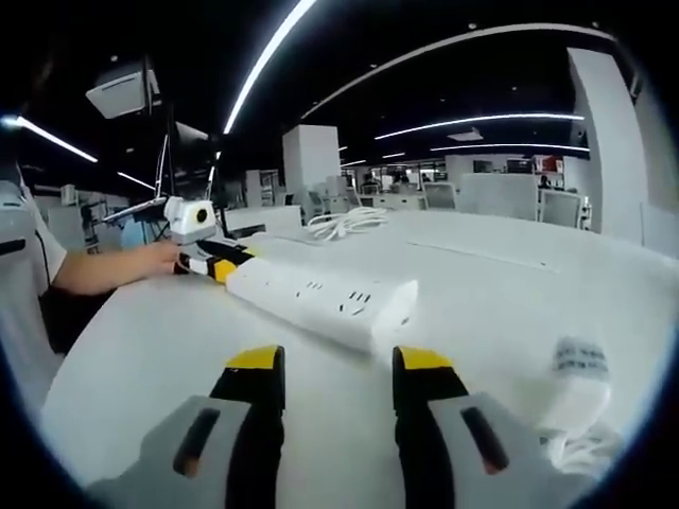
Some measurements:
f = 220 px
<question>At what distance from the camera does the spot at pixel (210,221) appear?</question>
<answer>12.9 inches</answer>
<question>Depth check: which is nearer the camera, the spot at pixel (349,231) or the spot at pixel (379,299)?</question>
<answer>the spot at pixel (379,299)</answer>
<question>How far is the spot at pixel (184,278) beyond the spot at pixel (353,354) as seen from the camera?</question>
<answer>7.6 inches</answer>
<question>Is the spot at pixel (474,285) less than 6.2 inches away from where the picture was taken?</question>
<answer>no</answer>
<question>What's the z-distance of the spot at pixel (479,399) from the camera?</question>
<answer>2.3 inches</answer>
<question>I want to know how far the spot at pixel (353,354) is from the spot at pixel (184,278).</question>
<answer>13.8 inches</answer>
